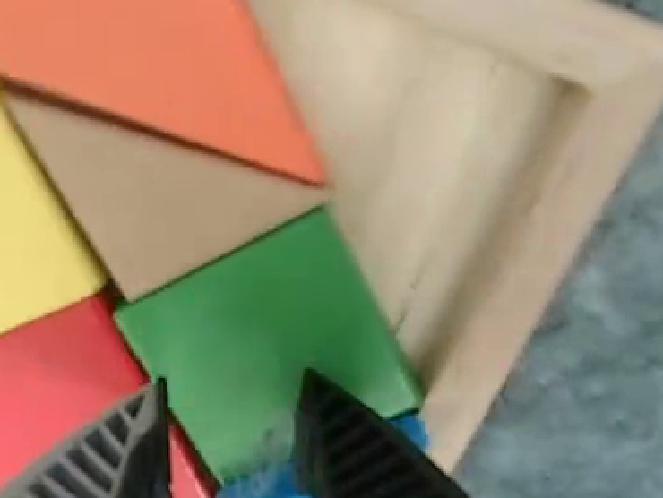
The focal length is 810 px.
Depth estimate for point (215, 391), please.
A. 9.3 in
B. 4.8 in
B.
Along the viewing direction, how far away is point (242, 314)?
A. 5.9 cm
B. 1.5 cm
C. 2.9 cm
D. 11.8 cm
D.
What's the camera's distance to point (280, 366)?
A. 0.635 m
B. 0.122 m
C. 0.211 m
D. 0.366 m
B.
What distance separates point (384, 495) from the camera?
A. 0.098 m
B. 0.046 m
A.
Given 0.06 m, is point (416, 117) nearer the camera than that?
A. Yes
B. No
B.
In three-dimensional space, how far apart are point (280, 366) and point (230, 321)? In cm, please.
1.1 cm.
